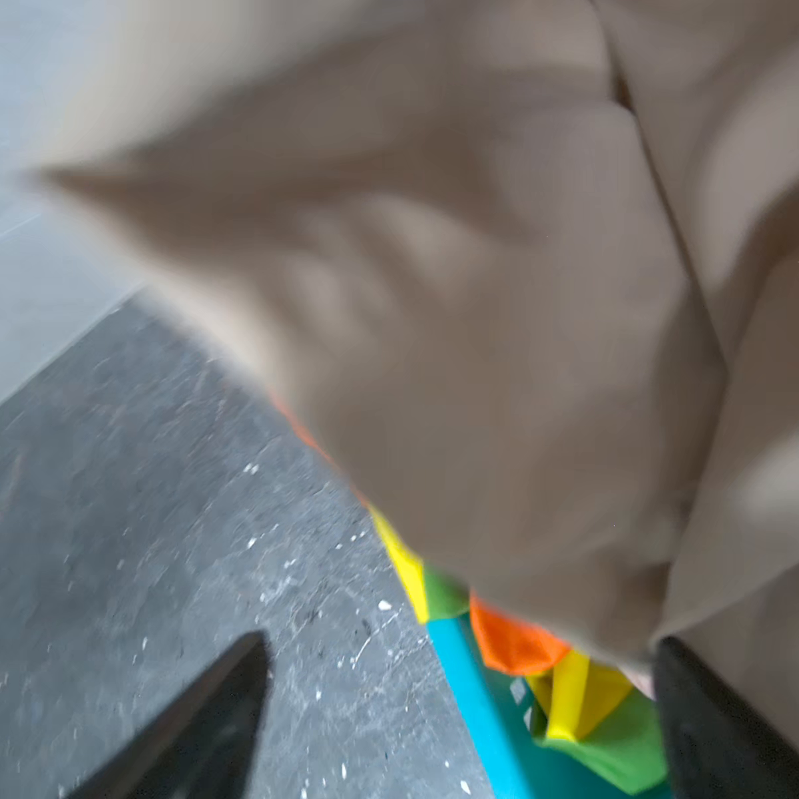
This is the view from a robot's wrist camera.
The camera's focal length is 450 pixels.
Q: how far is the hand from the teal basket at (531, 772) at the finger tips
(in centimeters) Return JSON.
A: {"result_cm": 9.6}
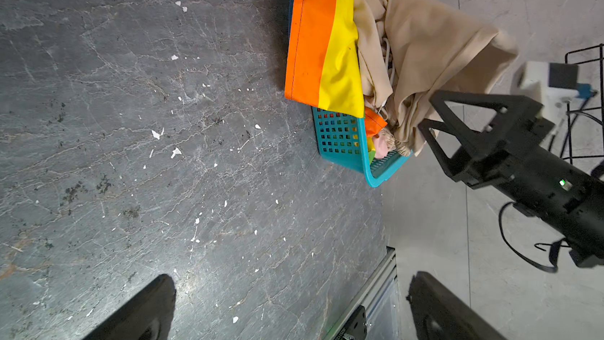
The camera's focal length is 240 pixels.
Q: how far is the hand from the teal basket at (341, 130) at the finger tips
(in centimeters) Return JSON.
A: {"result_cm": 29.6}
